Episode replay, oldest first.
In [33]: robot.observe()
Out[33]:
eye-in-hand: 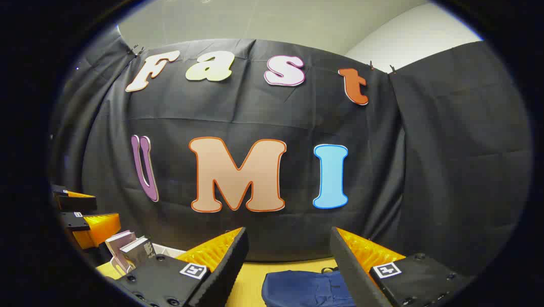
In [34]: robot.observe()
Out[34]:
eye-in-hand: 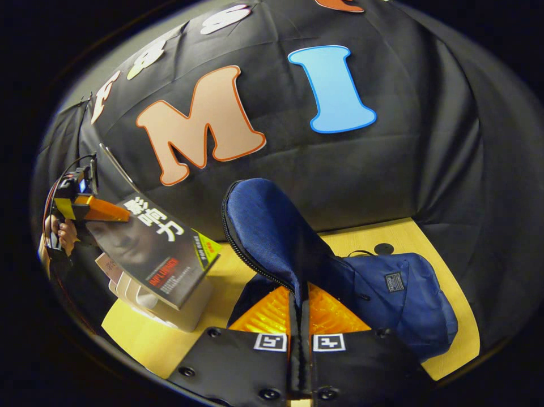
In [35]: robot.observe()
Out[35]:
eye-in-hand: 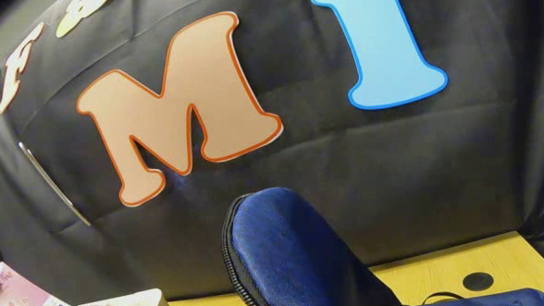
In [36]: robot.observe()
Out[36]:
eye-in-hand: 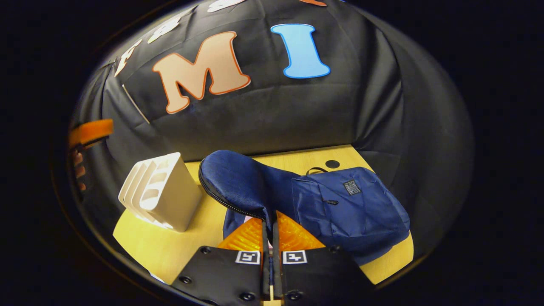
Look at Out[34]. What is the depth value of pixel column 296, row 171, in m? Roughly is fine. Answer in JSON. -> {"answer_m": 0.44}
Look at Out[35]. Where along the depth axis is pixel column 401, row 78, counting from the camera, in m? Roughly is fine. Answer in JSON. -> {"answer_m": 0.42}
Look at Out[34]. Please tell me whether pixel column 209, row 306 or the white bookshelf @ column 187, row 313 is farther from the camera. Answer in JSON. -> {"answer": "pixel column 209, row 306"}
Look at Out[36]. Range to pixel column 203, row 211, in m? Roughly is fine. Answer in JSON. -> {"answer_m": 0.39}
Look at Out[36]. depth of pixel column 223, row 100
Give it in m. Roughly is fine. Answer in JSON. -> {"answer_m": 0.43}
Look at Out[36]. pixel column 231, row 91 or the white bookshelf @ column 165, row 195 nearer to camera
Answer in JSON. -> {"answer": "white bookshelf @ column 165, row 195"}
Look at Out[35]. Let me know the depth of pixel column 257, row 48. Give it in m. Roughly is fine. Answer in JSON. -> {"answer_m": 0.47}
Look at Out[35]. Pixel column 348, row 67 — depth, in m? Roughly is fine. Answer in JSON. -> {"answer_m": 0.44}
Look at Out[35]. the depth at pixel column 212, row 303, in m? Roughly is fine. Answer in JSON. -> {"answer_m": 0.62}
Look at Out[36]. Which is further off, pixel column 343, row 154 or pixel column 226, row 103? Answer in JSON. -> {"answer": "pixel column 343, row 154"}
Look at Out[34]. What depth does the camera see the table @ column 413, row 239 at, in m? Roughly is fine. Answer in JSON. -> {"answer_m": 0.37}
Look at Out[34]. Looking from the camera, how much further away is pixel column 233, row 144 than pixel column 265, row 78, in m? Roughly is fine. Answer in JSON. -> {"answer_m": 0.10}
